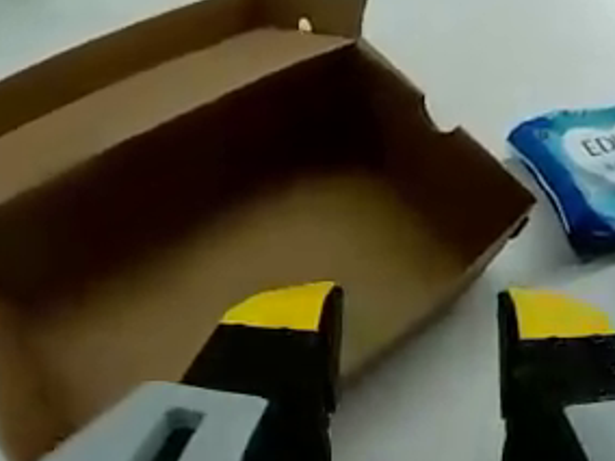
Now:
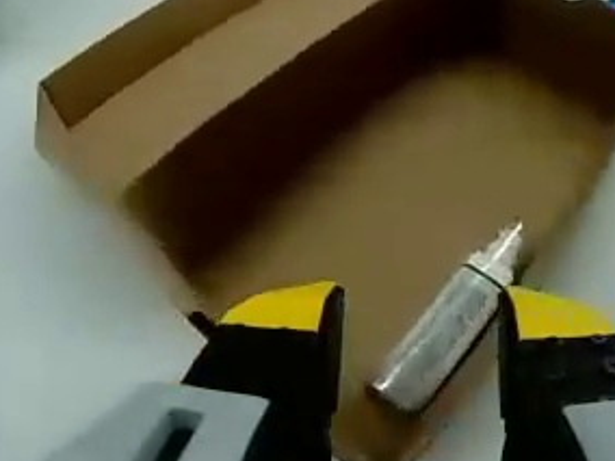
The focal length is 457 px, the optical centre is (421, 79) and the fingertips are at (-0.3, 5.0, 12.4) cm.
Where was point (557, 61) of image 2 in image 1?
[428, 192]
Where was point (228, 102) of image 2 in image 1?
[60, 172]
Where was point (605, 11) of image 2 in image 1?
[471, 150]
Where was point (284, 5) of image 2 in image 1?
[177, 72]
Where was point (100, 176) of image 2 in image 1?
out of view
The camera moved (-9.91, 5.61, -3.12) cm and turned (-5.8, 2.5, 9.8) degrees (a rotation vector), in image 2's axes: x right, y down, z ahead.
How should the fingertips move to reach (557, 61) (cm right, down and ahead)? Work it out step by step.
In image 1: (428, 192)
Lens distortion: small
With the camera's turn undone = (428, 192) rotated by (5.8, -2.5, -9.8) degrees = (423, 143)
Disparity in x = 423 - 557 = -134 px
Pixels from centre = 423 - 421 = 2 px
Depth = (focal length * move right - pixels from centre * move ahead) / disparity = (457 * (-9.91) - 2 * (-3.12)) / (-134) = (-4528.87 - (-6.24)) / (-134) = -4522.63 / (-134) = 33.8 cm
Right of the camera ≈ 10.3 cm
Down from the camera ≈ -1.4 cm
From the fingertips = (right, down, depth) - fingertips = (10.3, -1.4, 33.8) - (-0.3, 5.0, 12.4) = (10.6, -6.4, 21.4) cm
Between the fingers? no
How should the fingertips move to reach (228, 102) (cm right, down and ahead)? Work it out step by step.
In image 1: (60, 172)
Lens distortion: too large to triangulate
Depth by eye ≈ 19.8 cm
Right of the camera ≈ -9.0 cm
Down from the camera ≈ 1.1 cm
From the fingertips = (right, down, depth) - fingertips = (-9.0, 1.1, 19.8) - (-0.3, 5.0, 12.4) = (-8.7, -3.9, 7.4) cm
Between the fingers? no
